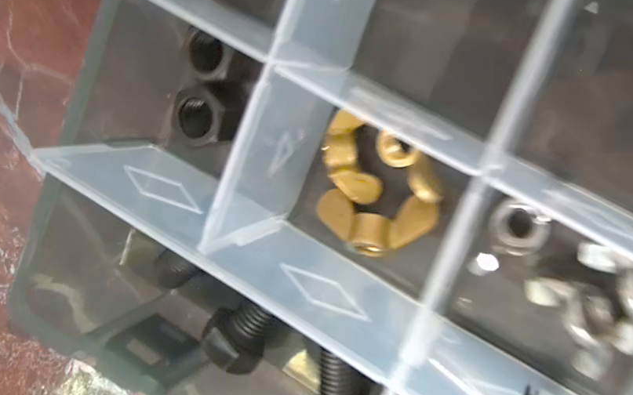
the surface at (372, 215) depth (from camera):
20.5 centimetres.
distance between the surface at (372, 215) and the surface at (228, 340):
7.4 centimetres.
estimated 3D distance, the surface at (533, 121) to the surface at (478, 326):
7.7 centimetres.
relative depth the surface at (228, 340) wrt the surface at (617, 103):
6.2 centimetres.
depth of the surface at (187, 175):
24.0 centimetres.
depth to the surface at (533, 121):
18.4 centimetres.
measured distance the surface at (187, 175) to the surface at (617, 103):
17.3 centimetres.
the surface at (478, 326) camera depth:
20.5 centimetres.
